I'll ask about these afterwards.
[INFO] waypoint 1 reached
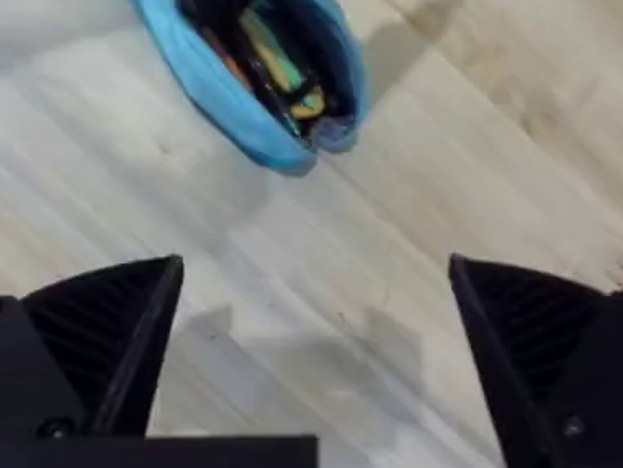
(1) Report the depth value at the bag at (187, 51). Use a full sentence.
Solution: The camera sees the bag at (187, 51) at a depth of 38.5 centimetres.
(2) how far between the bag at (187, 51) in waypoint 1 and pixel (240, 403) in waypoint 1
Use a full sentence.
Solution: Pixel (240, 403) in waypoint 1 lies at a distance from the bag at (187, 51) in waypoint 1 of about 25.0 centimetres.
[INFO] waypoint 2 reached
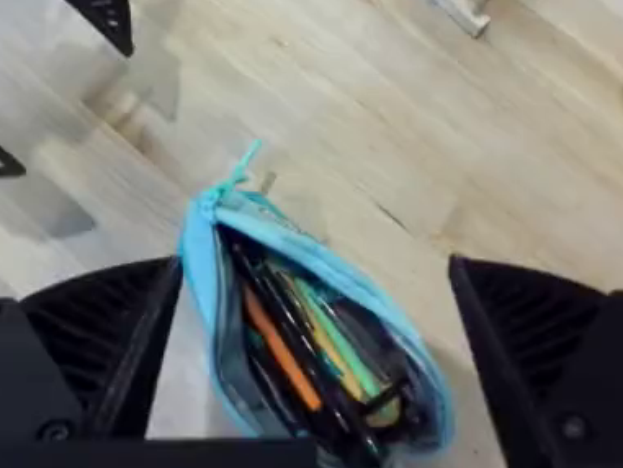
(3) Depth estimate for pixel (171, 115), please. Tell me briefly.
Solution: Measured from the camera, pixel (171, 115) is 47.6 centimetres away.
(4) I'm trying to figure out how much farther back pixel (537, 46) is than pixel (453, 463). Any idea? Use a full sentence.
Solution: The additional distance from the camera to pixel (537, 46), beyond pixel (453, 463), is 8.8 centimetres.
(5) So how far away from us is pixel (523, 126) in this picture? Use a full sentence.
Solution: From the viewpoint of this photo, pixel (523, 126) is 48.7 centimetres away.
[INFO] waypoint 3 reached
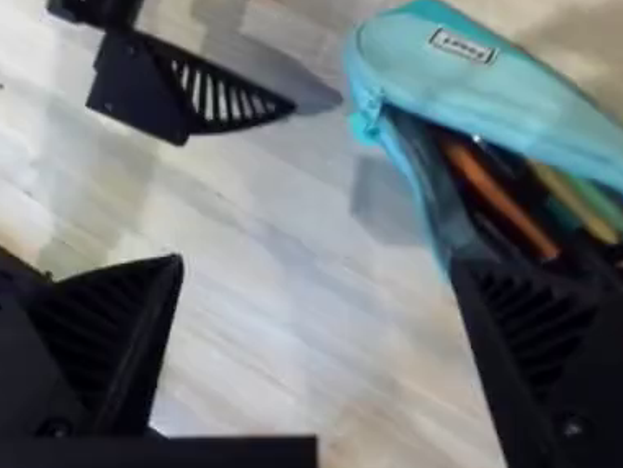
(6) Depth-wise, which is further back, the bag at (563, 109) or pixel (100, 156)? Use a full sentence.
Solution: Measured from the camera, the farther of the bag at (563, 109) and pixel (100, 156) is pixel (100, 156).
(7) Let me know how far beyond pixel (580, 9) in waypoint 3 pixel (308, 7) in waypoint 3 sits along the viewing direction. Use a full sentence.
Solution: Along the viewing axis, pixel (308, 7) in waypoint 3 lies beyond pixel (580, 9) in waypoint 3 by 5.3 centimetres.
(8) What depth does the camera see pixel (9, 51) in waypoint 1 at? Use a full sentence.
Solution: The camera is separated from pixel (9, 51) in waypoint 1 by 43.1 centimetres.
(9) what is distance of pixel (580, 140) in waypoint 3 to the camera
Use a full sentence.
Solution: The z-distance from the camera to pixel (580, 140) in waypoint 3 is 25.2 centimetres.
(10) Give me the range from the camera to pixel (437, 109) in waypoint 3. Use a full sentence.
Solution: Pixel (437, 109) in waypoint 3 lies at roughly 26.4 centimetres from the camera.
